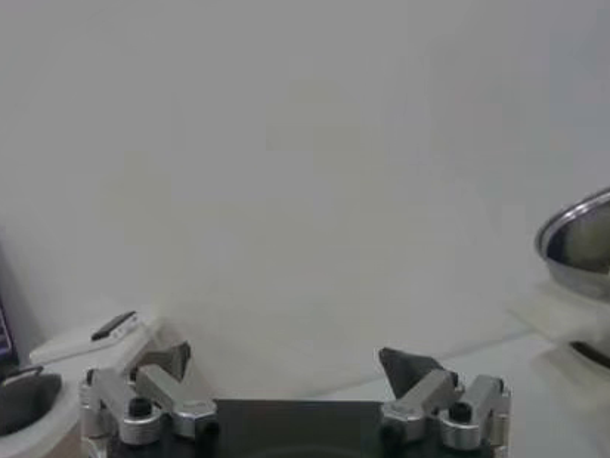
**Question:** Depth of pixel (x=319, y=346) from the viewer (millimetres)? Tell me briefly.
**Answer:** 755 mm, roughly.

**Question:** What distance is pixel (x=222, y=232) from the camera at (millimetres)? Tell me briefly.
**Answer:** 737 mm, roughly.

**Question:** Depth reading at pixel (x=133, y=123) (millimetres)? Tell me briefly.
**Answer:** Its depth is about 719 mm.

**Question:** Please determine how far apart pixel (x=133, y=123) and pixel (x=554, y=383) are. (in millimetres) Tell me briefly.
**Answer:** The distance is about 626 mm.

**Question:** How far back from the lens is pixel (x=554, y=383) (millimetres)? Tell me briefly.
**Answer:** About 390 mm from the camera.

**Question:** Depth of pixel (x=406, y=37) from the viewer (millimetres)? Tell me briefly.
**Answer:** Around 668 mm.

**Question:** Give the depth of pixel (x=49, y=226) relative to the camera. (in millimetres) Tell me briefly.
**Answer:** I'd say 757 mm.

